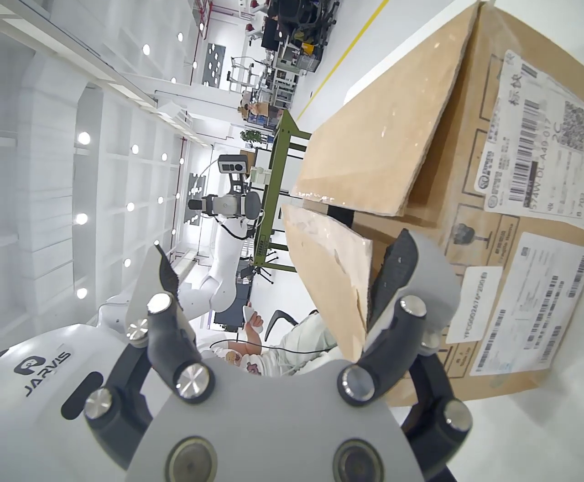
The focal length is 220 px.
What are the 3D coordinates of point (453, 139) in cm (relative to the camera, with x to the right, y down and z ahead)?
(8.5, -4.6, 10.3)

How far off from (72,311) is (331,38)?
22.428ft

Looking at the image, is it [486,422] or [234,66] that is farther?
[234,66]

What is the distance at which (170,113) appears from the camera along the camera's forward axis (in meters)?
5.671

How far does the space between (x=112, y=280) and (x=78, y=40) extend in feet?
16.442

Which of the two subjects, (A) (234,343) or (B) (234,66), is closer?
(A) (234,343)

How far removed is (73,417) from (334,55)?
11.934ft

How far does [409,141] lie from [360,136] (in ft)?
0.247

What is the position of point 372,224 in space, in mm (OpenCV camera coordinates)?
(76, -5, 184)

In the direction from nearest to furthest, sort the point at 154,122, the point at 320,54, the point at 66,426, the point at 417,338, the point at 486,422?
the point at 417,338
the point at 486,422
the point at 66,426
the point at 320,54
the point at 154,122

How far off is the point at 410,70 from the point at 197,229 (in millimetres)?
7480

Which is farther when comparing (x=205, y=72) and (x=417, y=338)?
(x=205, y=72)

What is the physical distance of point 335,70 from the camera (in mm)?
2613

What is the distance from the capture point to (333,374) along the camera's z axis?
5.8 centimetres

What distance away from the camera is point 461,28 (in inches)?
3.93

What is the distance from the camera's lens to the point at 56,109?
3615 millimetres

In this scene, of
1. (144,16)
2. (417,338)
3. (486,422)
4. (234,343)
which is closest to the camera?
(417,338)

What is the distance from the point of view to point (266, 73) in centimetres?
477.9

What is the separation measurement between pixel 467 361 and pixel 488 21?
194mm

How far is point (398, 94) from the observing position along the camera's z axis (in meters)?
0.149

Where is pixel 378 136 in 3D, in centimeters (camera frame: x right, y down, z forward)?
(7.3, -7.4, 16.6)

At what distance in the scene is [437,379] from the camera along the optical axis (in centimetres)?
7.0

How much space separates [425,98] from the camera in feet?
0.395
